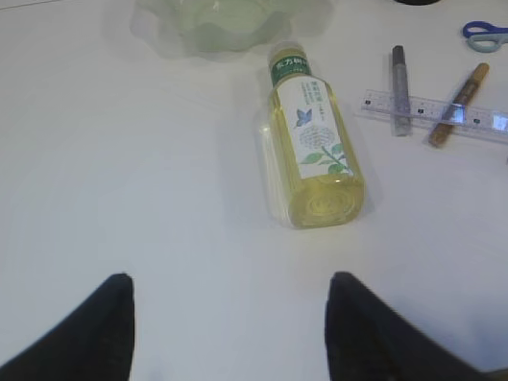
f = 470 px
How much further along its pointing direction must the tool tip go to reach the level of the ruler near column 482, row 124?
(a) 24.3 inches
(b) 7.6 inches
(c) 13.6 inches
(c)
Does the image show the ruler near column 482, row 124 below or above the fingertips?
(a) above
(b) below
(a)
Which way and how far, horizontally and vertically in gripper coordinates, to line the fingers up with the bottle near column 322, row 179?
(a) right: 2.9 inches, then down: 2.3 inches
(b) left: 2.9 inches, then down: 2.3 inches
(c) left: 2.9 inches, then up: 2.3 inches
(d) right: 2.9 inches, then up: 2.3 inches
(a)
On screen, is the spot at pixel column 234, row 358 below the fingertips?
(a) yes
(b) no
(a)
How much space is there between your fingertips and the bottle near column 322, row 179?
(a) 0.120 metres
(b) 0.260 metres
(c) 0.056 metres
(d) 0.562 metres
(b)
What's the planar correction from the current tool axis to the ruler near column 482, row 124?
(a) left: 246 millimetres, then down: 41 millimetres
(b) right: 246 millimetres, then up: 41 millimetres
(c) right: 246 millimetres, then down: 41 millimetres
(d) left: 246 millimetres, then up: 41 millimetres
(c)
